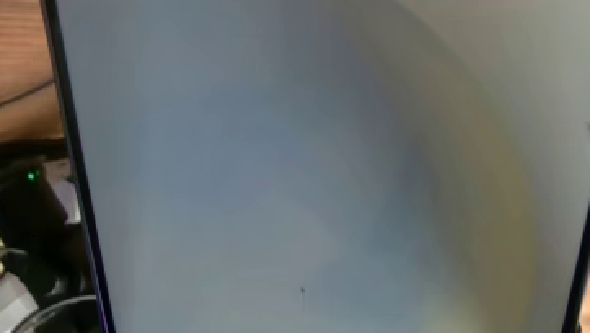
- How far from the camera would you say pixel (x=67, y=299) is? [m]
- 0.507 m
- I need the actual distance from pixel (x=168, y=22) to pixel (x=106, y=155), not the on-screen one. [m]
- 0.021 m
- what is distance of pixel (x=168, y=126) to the camera
[m]
- 0.075 m
- Distance of pixel (x=463, y=72) from the lens? [m]
- 0.069 m
- Based on this photo, what's the distance between pixel (x=463, y=72) and pixel (x=127, y=265)? [m]
- 0.056 m
- Depth reading at pixel (x=168, y=22)? [m]
- 0.070 m
